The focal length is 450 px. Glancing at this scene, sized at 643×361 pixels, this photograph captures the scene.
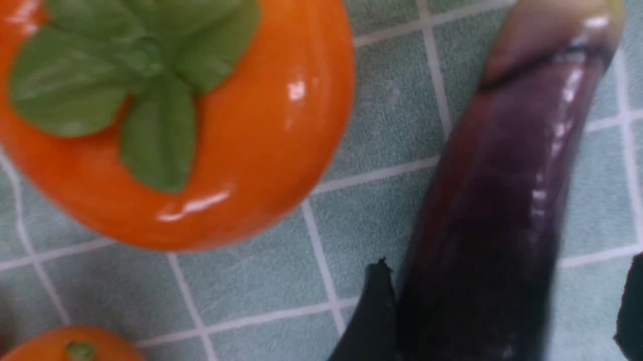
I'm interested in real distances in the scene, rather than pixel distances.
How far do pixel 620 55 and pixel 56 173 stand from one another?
148 millimetres

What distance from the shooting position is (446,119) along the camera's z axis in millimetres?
138

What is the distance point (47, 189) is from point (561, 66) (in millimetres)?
116

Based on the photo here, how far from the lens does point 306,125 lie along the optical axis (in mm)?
92

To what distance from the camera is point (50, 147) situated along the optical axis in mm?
95

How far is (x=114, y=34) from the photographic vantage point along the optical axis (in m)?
0.086

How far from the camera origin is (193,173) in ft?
0.297

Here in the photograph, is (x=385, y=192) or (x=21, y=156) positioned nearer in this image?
(x=21, y=156)

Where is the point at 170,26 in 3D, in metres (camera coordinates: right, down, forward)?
(-0.030, -0.030, 0.084)

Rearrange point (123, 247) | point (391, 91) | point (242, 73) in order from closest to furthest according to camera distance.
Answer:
point (242, 73), point (391, 91), point (123, 247)

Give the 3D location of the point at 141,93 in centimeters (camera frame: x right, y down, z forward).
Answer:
(-3.8, -1.9, 9.1)

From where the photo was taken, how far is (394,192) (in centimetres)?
14.5

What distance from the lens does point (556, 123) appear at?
101mm

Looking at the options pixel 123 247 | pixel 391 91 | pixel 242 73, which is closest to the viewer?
pixel 242 73

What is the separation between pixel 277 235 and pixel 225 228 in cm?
5.5

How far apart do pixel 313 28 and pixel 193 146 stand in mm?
33

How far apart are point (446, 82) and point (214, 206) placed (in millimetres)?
80

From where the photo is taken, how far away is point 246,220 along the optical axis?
3.86 inches

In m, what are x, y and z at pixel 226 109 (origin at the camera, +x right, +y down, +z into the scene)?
(-0.020, -0.015, 0.087)

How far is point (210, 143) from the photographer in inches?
3.51

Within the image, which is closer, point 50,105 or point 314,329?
point 50,105

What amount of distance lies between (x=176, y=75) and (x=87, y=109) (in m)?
0.020
